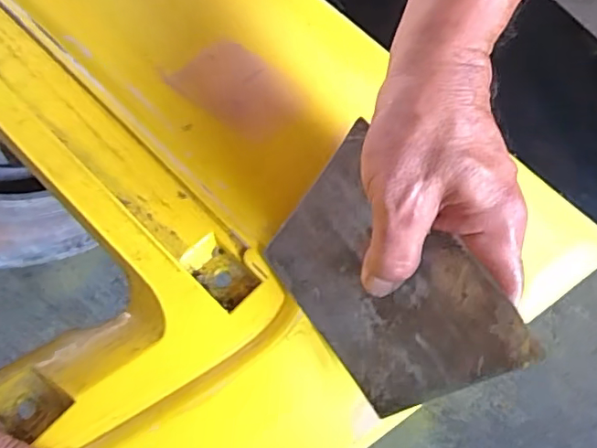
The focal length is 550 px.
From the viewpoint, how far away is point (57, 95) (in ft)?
1.15

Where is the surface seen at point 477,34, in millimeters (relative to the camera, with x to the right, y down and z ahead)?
(79, -84, 241)

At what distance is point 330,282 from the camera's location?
12.04 inches

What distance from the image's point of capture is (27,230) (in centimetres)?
79.2

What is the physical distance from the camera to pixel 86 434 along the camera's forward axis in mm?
295

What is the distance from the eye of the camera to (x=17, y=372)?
320mm

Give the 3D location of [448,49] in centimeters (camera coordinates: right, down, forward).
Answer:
(6.6, -7.6, 24.0)

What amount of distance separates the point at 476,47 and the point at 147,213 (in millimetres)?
204

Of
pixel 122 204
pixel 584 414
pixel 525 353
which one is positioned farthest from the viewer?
pixel 584 414

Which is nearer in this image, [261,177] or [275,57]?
[261,177]

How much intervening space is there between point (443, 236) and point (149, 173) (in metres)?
0.18

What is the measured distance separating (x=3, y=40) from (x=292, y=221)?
0.23 m

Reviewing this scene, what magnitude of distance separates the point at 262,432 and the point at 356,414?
0.05 meters

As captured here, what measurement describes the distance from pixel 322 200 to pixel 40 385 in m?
0.19

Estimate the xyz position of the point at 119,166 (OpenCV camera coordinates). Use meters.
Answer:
(-0.111, -0.035, 0.338)

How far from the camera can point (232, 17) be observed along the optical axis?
37.5 cm

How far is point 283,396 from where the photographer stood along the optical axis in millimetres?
305

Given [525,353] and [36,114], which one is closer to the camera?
[525,353]

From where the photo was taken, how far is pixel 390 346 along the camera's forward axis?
290 millimetres

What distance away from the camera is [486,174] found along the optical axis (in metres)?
0.24

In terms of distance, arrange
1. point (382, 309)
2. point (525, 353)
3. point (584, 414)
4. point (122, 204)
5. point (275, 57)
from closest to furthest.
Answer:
point (525, 353)
point (382, 309)
point (122, 204)
point (275, 57)
point (584, 414)

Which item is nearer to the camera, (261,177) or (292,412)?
(292,412)

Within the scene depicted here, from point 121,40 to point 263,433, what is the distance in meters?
0.26
